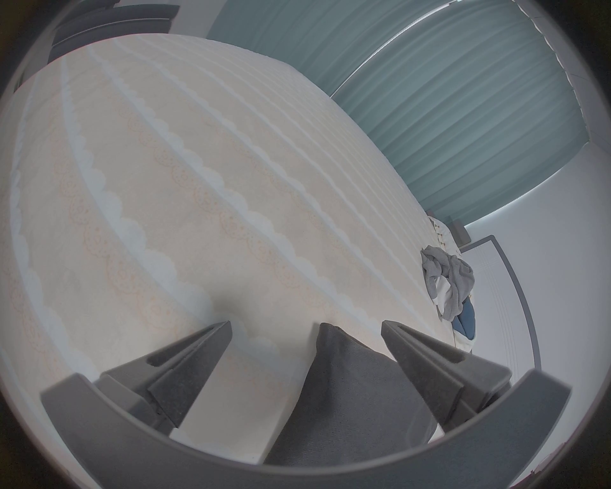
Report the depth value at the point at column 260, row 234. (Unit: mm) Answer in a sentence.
The camera's distance to the point at column 260, row 234 comes out to 134 millimeters.
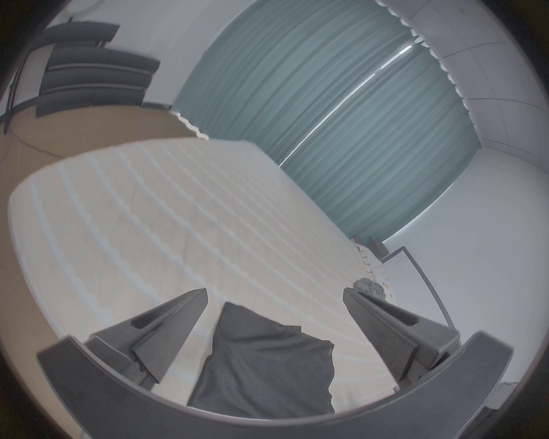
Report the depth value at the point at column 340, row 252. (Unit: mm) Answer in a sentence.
The camera's distance to the point at column 340, row 252 comes out to 993 millimeters.
